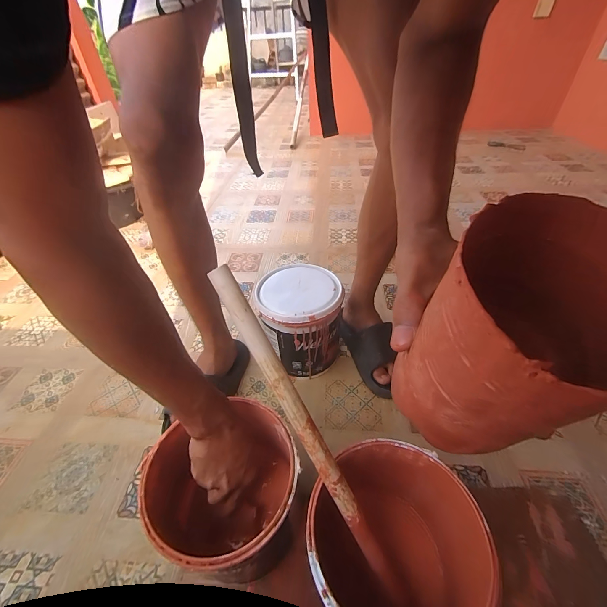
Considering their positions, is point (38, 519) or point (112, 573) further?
point (38, 519)

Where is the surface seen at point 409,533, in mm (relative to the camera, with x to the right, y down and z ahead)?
(156, 340, 443)

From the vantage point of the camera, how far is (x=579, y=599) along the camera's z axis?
0.38 metres

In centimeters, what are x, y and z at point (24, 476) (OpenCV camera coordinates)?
(-49.5, 30.8, 53.2)

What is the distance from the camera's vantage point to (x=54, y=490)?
20.19 inches

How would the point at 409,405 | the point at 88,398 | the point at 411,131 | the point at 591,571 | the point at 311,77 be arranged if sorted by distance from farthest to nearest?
the point at 311,77 → the point at 88,398 → the point at 591,571 → the point at 411,131 → the point at 409,405

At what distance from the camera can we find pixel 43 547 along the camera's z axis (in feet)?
1.50

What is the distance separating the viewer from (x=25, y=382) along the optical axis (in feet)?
2.24

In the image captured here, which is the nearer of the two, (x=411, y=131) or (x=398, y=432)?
(x=411, y=131)

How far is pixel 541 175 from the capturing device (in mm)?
1699

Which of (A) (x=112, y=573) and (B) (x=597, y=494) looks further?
(B) (x=597, y=494)

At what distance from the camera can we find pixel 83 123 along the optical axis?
0.601ft

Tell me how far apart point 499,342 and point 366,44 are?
46.3 cm

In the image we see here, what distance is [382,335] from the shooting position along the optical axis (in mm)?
638

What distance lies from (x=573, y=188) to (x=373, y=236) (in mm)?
1684

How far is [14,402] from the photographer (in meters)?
0.65

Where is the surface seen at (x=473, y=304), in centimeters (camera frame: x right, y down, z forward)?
(5.8, 0.0, 10.2)

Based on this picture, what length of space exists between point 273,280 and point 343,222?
674mm

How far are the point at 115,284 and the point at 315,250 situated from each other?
853 mm

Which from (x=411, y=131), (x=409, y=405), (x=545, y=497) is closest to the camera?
(x=409, y=405)

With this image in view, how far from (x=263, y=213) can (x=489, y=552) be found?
1.21 metres

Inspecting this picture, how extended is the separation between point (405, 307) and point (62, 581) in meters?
0.61

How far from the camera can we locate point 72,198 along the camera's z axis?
0.19 m
